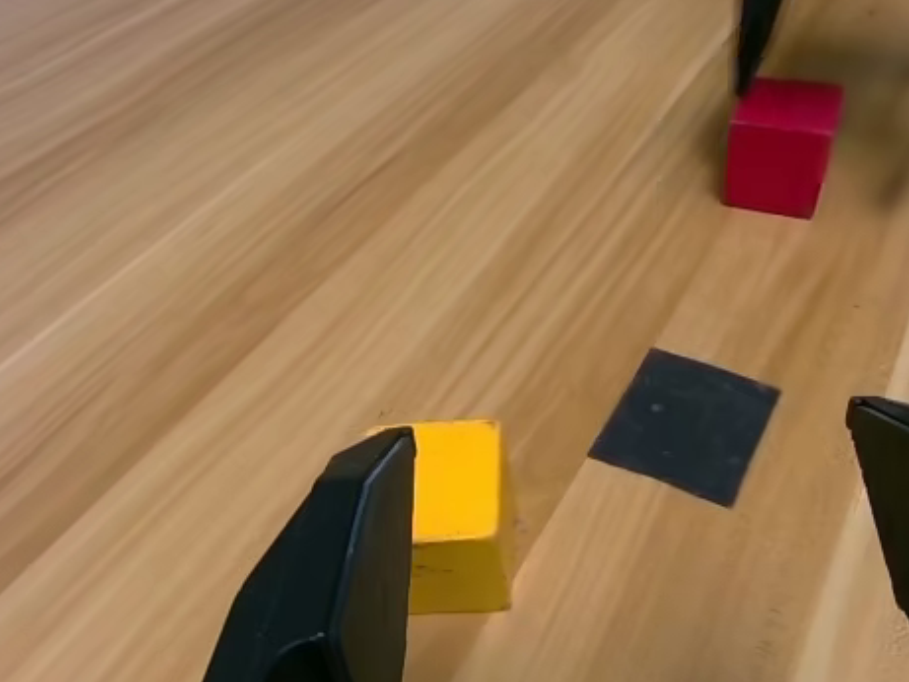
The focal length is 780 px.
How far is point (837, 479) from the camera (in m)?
0.248
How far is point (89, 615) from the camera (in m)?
0.234
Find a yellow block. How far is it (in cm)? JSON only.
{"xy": [452, 513], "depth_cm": 20.4}
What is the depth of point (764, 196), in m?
0.334
